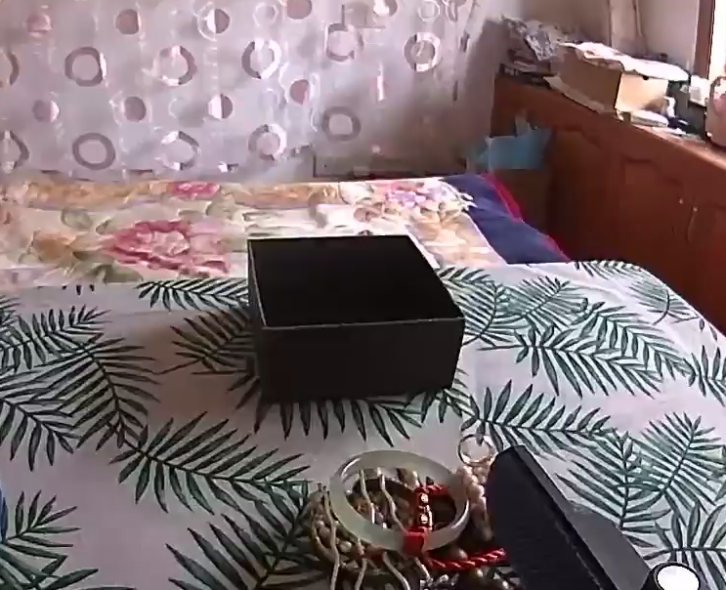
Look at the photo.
Q: Estimate the true distance between pixel 706,526 and pixel 226,177. Answer in centimeters. Reply in plain English.
A: distance from pixel 706,526 to pixel 226,177 is roughly 212.5 cm
Q: Work out how far pixel 197,174 is from the camera's viewpoint. Answer in centimeters. Reply in plain English.
A: Pixel 197,174 lies at roughly 217.2 cm from the camera.
Q: Need depth of pixel 226,177 from the camera. Answer in centimeters. Reply in plain English.
A: The distance between the lens and pixel 226,177 is 221.0 cm.
Q: Estimate depth: pixel 38,564. Answer in centimeters. Reply in plain English.
A: Pixel 38,564 is at a depth of 23.8 cm.
Q: What distance separates pixel 415,413 from the camera in centimeters? Reply in plain English.
A: The distance between the lens and pixel 415,413 is 37.7 cm.
Q: Estimate the camera's range to pixel 671,323. Answer in centimeters. Reply in plain English.
A: The depth of pixel 671,323 is 50.4 cm.
Q: If I'm looking through this camera, how far away is pixel 499,124 in centimeters? Reply in plain English.
A: Pixel 499,124 sits 233.5 cm from the camera.
